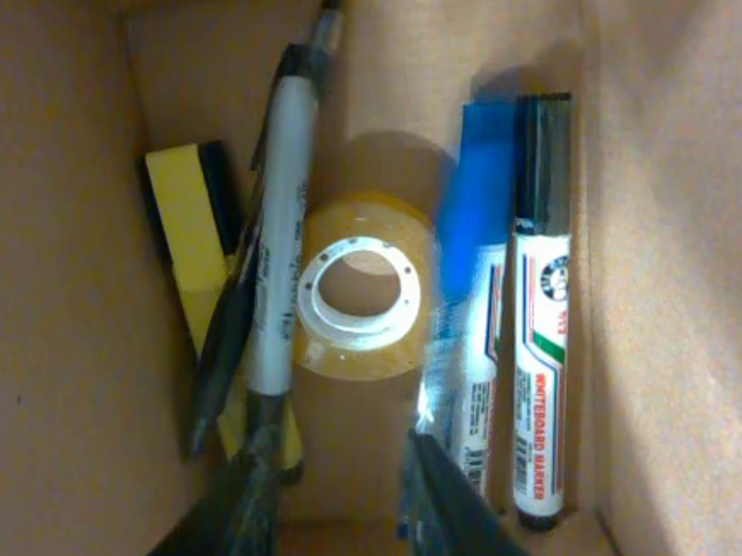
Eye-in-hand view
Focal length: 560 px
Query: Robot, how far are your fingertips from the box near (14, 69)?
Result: Close to 102mm.
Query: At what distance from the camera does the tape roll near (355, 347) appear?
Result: Roughly 168mm.
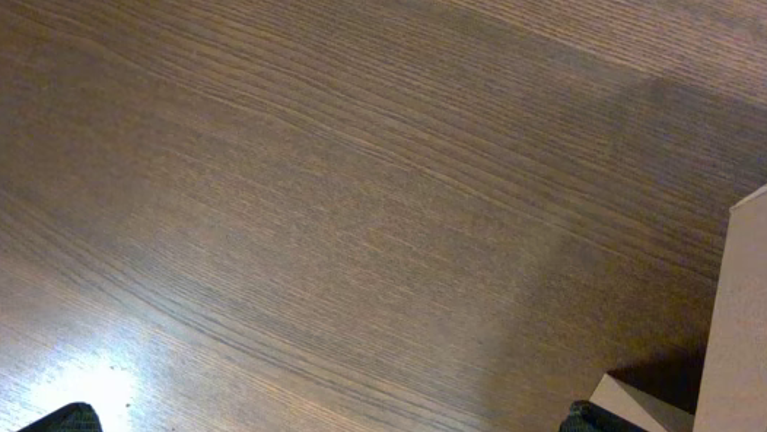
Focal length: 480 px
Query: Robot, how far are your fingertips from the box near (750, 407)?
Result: Close to 192mm.
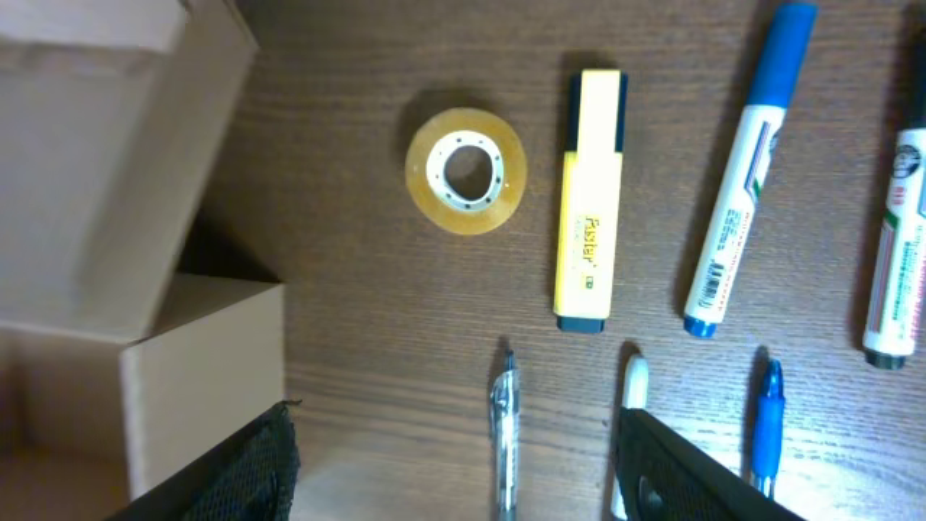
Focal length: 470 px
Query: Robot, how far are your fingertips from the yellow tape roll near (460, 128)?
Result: Close to 147mm.
